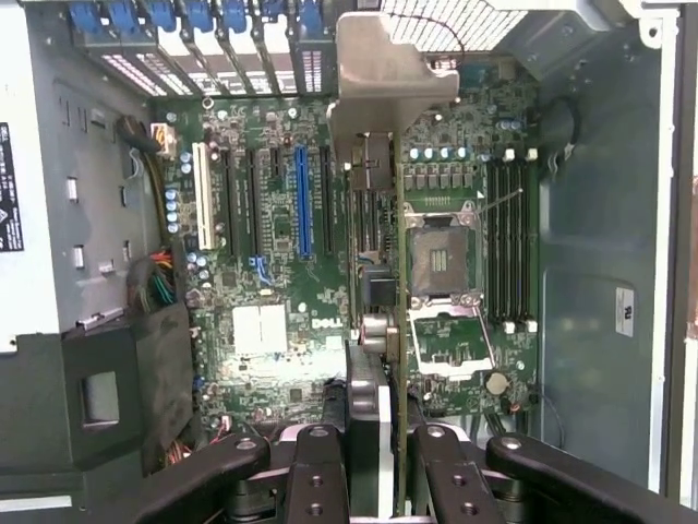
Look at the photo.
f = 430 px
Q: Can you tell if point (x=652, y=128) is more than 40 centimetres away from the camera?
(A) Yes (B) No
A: B
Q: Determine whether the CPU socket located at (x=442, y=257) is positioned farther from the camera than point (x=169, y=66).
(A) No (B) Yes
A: B
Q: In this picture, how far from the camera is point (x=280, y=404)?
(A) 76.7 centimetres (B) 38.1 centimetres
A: B
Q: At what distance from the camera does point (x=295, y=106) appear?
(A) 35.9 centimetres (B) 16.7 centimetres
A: A
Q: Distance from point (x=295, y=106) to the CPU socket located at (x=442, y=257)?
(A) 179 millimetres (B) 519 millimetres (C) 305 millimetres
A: A
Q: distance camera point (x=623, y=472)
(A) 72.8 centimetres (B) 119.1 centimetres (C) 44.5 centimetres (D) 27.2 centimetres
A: D
